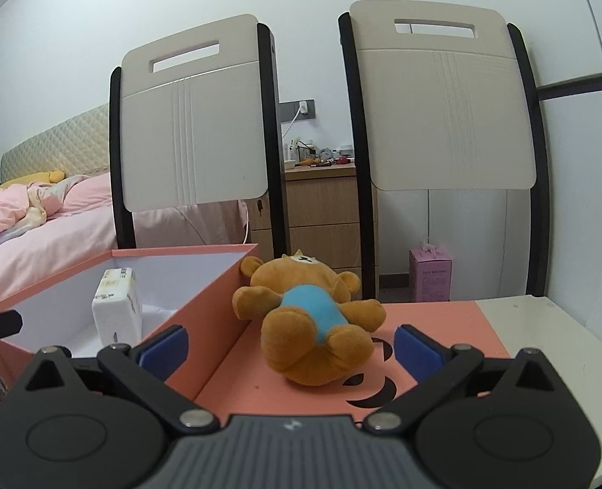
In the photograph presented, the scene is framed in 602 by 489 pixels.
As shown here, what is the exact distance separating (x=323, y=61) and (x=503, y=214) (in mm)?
1006

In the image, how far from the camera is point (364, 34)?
0.425 m

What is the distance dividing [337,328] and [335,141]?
1.185 metres

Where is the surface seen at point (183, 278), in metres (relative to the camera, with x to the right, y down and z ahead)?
(-0.195, 0.055, 0.499)

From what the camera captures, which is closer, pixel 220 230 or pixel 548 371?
pixel 548 371

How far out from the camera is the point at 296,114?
130.1 centimetres

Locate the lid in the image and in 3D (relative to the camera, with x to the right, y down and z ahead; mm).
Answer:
(435, 318), at (168, 90, 363)

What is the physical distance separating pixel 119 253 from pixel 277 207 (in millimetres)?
307

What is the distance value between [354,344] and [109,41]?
1933 mm

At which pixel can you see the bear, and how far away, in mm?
(305, 318), 238 mm

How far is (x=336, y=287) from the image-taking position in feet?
1.146

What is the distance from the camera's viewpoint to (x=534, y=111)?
0.396 m

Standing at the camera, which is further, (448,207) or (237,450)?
(448,207)

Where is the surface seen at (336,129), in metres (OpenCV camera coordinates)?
(0.153, -0.493, 1.299)

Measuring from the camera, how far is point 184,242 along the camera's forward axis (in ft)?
2.594

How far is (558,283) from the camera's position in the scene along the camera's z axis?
40.9 centimetres

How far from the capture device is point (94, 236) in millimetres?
513

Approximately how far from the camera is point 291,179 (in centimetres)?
93.8

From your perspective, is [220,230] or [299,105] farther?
[299,105]
